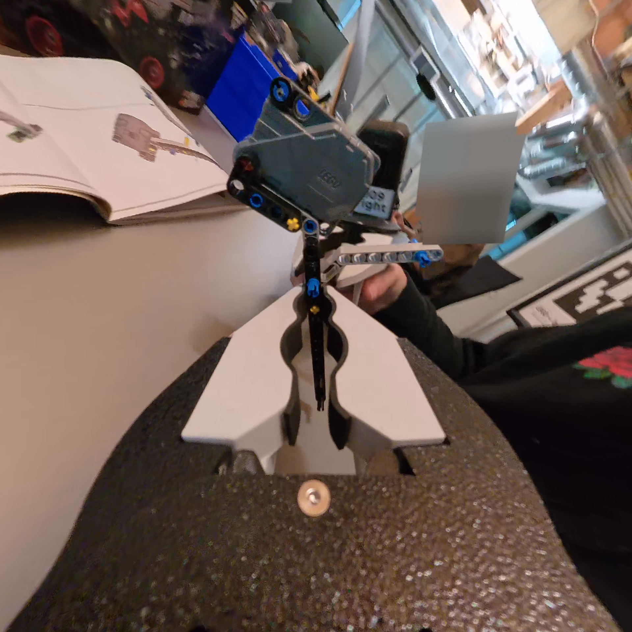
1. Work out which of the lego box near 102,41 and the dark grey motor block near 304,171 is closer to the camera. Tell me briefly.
The dark grey motor block.
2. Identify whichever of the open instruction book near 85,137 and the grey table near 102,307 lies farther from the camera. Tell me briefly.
The open instruction book sits farther back.
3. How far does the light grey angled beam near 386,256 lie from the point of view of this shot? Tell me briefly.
Roughly 5.4 inches.
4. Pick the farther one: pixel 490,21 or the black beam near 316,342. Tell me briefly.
It would be pixel 490,21.
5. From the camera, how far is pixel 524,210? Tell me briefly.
It's about 181.8 inches away.
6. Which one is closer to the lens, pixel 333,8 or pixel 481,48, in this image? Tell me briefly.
Pixel 481,48 is closer.
